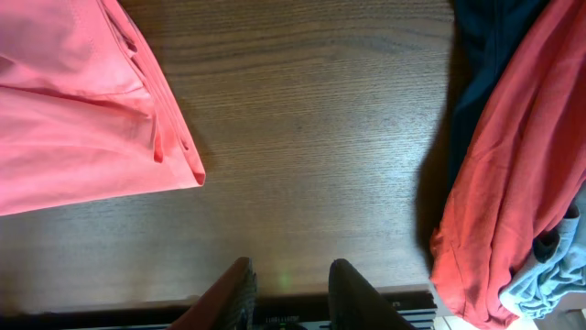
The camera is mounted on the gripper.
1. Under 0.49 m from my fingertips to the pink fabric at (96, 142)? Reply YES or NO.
YES
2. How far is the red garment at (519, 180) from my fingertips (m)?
0.223
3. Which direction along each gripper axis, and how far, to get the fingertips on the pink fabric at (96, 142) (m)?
left by 0.174, down by 0.021, forward by 0.174
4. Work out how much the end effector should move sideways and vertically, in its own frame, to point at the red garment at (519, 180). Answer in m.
right by 0.177, down by 0.035
